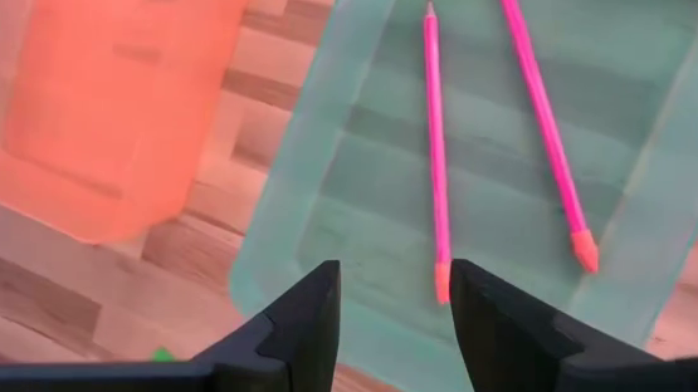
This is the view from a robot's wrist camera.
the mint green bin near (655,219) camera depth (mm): 225
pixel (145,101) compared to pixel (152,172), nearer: pixel (152,172)
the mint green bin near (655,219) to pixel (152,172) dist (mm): 290
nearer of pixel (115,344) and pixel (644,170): pixel (644,170)
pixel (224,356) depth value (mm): 60
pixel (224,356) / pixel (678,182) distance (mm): 263
